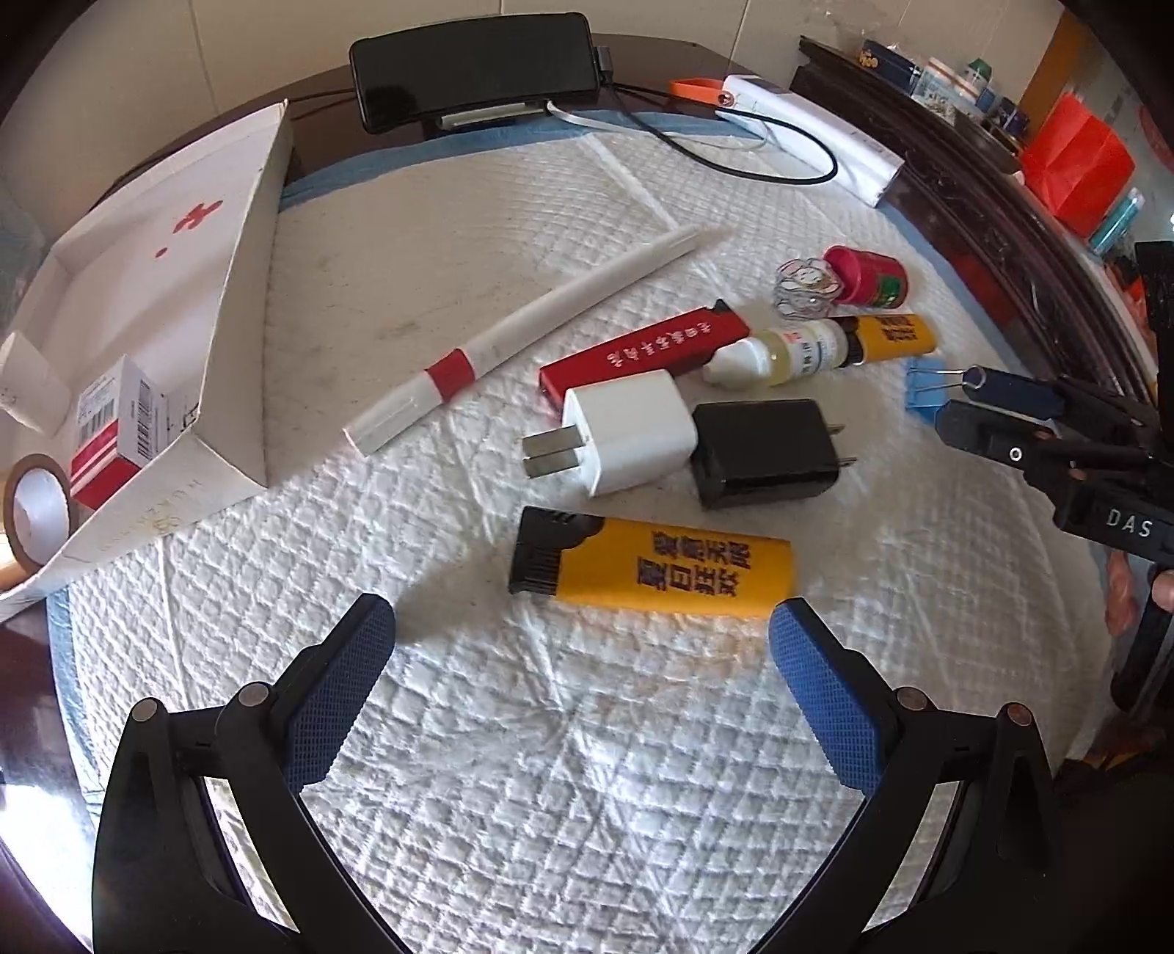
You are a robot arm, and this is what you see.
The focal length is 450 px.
Input: After releasing the white pen near 548,312, which way in the camera image should the wrist move to get to the black plug near 760,452, left or right?
Output: right
Input: In standard image pixel coordinates, would the check x(the white pen near 548,312) > x(the black plug near 760,452) pass?
Output: no
